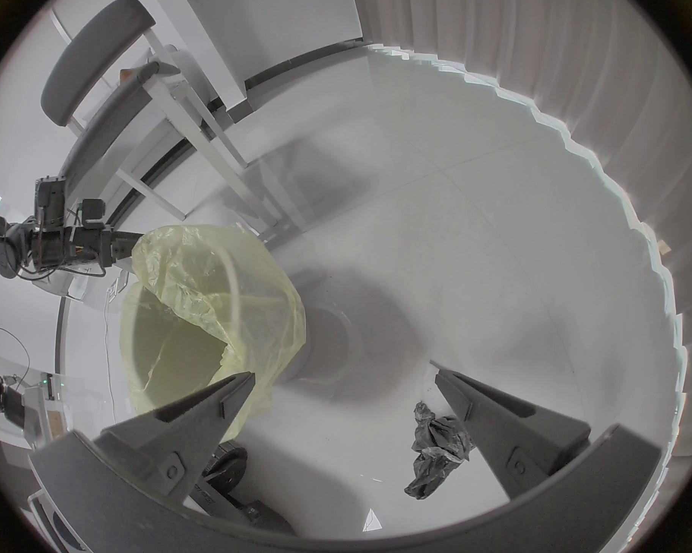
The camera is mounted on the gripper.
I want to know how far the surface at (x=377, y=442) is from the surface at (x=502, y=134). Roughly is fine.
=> 925mm.
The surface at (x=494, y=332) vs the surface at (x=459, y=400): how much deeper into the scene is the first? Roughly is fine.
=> 238mm.
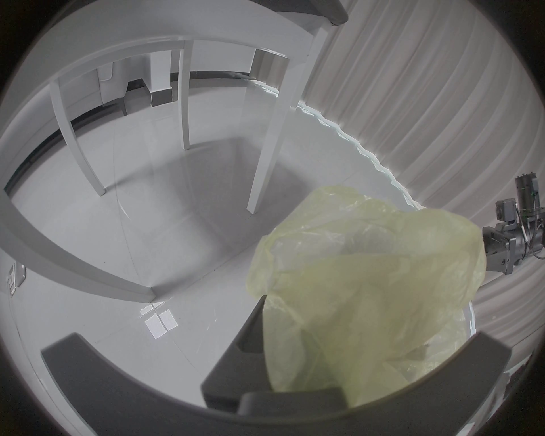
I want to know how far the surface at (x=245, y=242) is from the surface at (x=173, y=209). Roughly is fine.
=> 214mm.
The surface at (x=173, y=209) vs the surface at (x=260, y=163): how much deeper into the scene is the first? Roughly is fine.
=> 68mm.
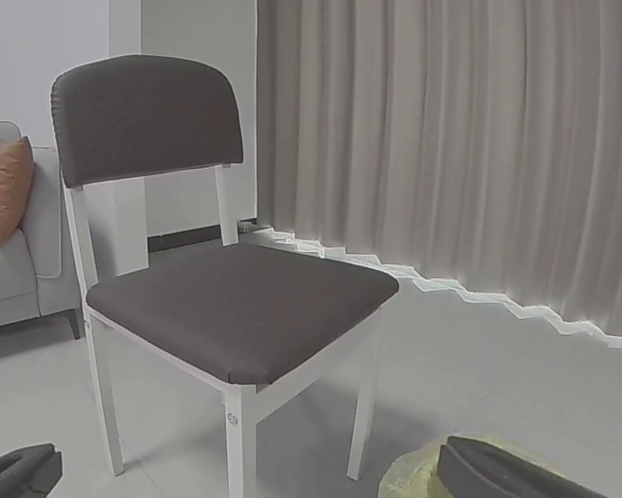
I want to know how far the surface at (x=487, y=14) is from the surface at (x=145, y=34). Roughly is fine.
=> 1594mm.
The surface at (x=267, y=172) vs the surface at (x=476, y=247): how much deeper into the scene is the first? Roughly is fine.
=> 812mm.
